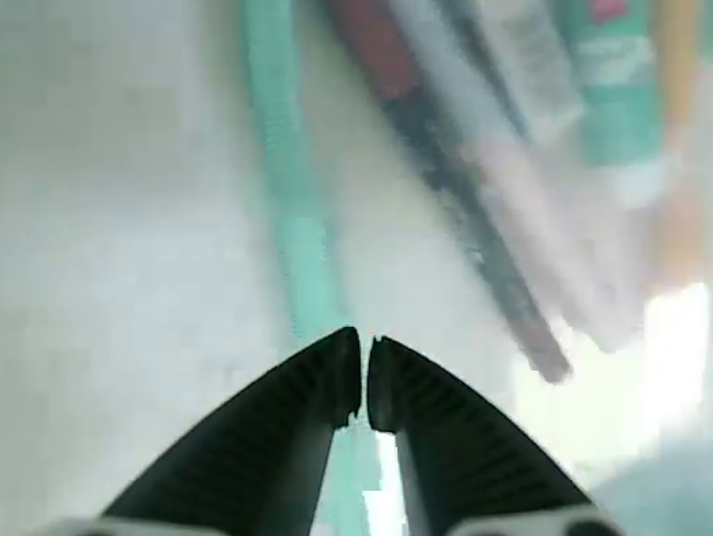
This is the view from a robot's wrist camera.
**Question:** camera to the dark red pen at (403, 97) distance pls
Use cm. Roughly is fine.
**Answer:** Depth: 16cm.

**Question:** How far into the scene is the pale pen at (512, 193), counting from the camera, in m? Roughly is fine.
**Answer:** Depth: 0.18m.

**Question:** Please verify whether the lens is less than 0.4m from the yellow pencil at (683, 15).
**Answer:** Yes.

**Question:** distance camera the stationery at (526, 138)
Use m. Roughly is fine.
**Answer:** It's about 0.17m away.

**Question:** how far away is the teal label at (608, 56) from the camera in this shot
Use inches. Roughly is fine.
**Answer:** Its depth is about 7in.

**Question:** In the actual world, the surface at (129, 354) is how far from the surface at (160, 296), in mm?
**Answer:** About 19mm.

